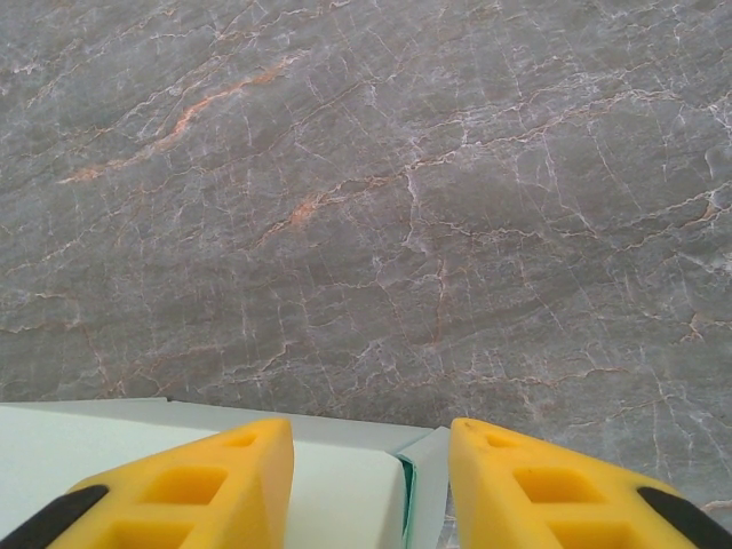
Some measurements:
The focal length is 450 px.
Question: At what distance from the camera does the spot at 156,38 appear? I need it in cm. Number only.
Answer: 31.7

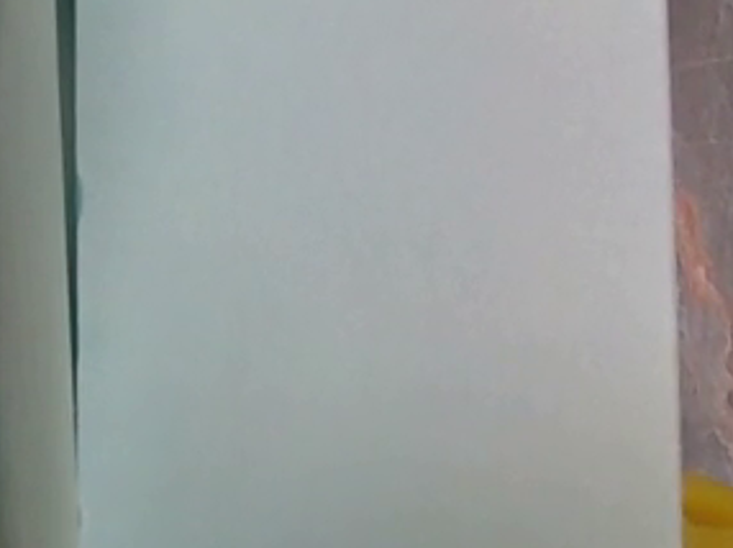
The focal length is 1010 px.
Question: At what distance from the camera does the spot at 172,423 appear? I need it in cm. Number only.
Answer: 6.6

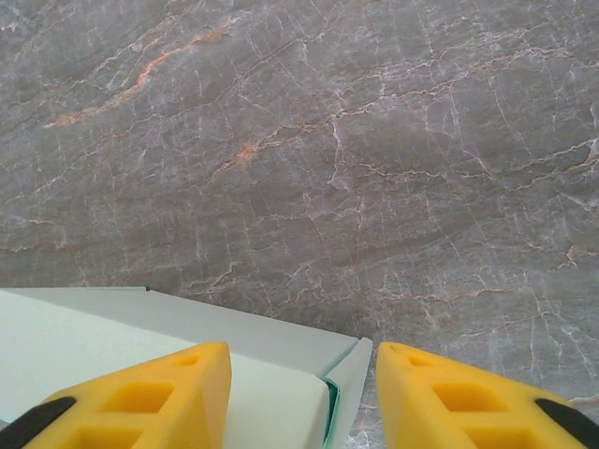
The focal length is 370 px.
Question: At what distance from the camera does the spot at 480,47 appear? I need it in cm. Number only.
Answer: 21.3

